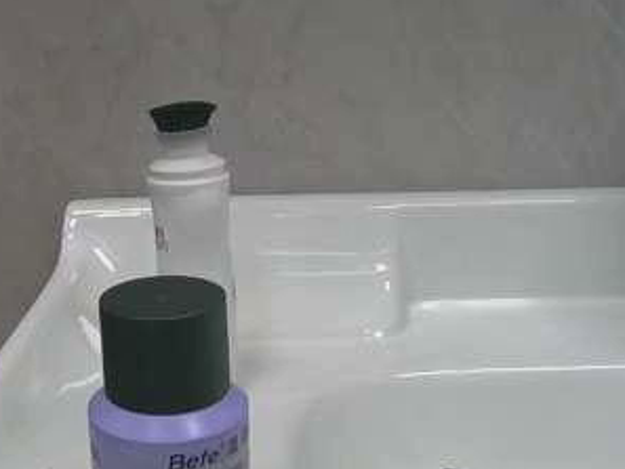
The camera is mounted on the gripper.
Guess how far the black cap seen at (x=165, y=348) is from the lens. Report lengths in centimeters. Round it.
19 cm, roughly.
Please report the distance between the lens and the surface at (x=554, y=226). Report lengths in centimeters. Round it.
56 cm.
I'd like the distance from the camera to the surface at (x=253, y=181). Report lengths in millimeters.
Maybe 557 mm.
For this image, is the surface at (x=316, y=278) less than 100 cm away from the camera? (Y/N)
Y
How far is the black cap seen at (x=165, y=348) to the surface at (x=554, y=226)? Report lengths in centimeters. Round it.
That's roughly 41 cm.
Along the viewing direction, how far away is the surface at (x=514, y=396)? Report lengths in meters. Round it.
The surface at (x=514, y=396) sits about 0.47 m away.
